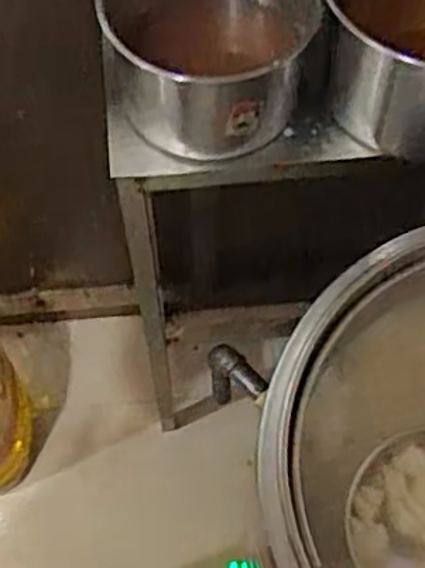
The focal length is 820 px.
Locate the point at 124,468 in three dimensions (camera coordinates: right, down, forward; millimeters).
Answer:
(-166, 349, 1517)

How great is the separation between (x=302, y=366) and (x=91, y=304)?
960mm

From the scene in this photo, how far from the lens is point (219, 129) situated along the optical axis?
0.788m

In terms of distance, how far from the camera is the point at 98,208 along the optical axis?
146.6 cm

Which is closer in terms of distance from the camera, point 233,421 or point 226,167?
point 226,167

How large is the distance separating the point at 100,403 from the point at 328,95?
94.2 centimetres

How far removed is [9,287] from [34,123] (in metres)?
0.410

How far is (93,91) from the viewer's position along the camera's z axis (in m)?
1.253

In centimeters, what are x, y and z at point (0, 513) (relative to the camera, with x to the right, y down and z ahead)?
(-39.2, 42.3, 147.0)

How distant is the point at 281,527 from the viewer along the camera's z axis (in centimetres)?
69.4

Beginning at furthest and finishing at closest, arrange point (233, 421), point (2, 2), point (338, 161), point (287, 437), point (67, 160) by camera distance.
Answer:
point (233, 421)
point (67, 160)
point (2, 2)
point (338, 161)
point (287, 437)

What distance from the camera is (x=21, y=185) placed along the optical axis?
1.389 m

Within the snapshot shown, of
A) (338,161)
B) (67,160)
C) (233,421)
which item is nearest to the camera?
(338,161)

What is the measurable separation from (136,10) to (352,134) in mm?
262

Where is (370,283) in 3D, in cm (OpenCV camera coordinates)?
(14.3, 0.0, 74.2)

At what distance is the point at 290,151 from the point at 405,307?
0.194 metres

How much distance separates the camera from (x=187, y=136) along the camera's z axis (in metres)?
0.808

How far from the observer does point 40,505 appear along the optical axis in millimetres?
1484

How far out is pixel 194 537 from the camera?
1426 millimetres

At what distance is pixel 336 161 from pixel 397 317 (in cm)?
16.5

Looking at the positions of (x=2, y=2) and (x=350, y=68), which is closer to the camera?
(x=350, y=68)

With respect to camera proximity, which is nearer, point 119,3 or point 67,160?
point 119,3

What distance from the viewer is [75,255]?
155.0cm
